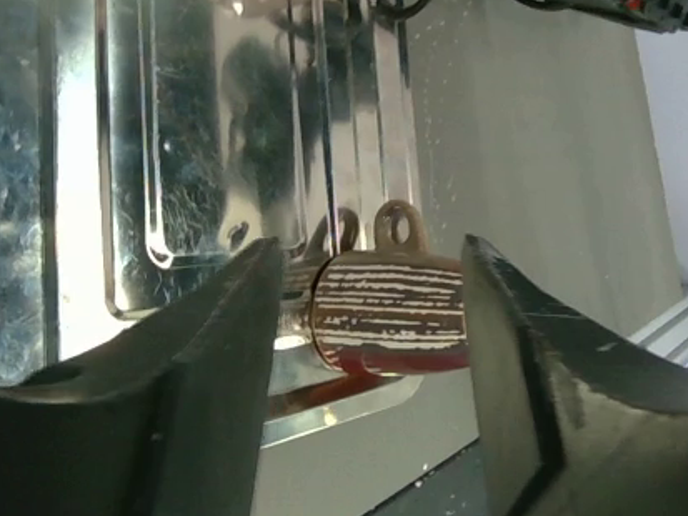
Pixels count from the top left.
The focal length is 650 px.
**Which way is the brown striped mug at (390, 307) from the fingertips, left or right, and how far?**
It's 0.4 inches right.

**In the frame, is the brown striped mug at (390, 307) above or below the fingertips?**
In the frame, the brown striped mug at (390, 307) is below the fingertips.

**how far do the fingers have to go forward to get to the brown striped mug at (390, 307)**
Estimated 2.7 inches.

